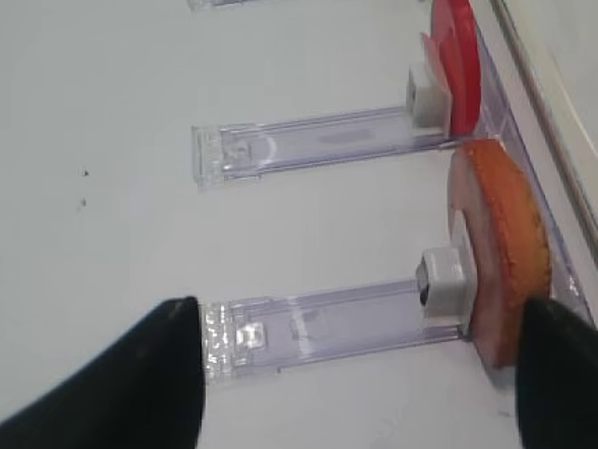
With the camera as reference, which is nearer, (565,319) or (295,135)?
(565,319)

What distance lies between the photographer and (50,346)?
292mm

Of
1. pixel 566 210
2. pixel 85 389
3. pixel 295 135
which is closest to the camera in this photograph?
pixel 85 389

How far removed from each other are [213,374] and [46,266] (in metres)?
0.093

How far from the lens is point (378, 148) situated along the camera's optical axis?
0.319 metres

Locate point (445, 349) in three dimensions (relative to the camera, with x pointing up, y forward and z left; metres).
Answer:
(-0.049, 0.268, -0.058)

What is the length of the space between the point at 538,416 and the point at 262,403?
173mm

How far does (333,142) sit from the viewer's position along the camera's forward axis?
1.063 ft

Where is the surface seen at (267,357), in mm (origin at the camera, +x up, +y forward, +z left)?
(-52, 277, 12)

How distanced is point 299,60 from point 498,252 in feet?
0.591

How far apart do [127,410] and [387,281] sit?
0.205 m

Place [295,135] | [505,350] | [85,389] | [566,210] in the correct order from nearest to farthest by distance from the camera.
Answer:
[85,389] → [505,350] → [566,210] → [295,135]

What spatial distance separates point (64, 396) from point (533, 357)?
0.069 m

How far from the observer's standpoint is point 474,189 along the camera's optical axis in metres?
0.228

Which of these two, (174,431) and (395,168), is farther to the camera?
(395,168)

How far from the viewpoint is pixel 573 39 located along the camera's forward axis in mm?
337

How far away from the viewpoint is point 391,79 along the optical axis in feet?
1.112

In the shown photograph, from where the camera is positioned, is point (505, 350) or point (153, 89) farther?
point (153, 89)

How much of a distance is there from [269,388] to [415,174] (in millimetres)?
114

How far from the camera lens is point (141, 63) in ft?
1.201

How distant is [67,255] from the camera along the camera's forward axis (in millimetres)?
313

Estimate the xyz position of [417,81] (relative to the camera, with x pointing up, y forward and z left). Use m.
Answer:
(0.064, 0.298, -0.053)

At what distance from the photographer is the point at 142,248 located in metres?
0.310
